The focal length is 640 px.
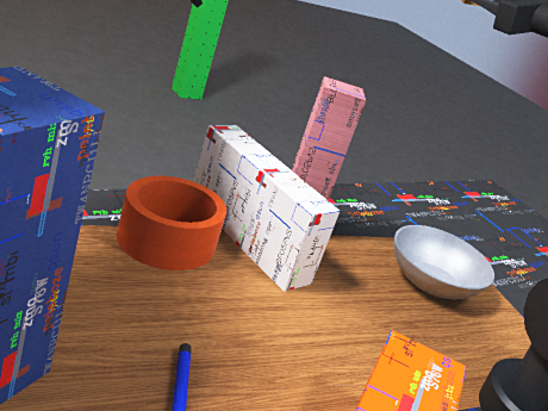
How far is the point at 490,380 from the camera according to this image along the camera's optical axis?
562 millimetres

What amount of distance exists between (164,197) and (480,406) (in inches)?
14.63

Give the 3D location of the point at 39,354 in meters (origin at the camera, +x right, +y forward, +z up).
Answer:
(-0.154, 0.465, -0.099)

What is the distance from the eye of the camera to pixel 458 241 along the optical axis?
2.535 ft

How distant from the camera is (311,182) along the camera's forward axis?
2.357ft

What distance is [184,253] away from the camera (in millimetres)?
622

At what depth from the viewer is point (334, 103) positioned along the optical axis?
0.673 m

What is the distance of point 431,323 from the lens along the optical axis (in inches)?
26.29

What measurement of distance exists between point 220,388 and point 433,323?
0.259 metres

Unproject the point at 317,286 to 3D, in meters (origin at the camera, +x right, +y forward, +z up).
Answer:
(0.046, 0.670, -0.084)

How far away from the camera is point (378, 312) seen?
0.658 m

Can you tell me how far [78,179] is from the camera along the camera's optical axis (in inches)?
15.91

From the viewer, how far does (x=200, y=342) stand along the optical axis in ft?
1.815

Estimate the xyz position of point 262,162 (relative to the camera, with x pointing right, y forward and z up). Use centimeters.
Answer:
(-1.1, 67.2, 4.5)
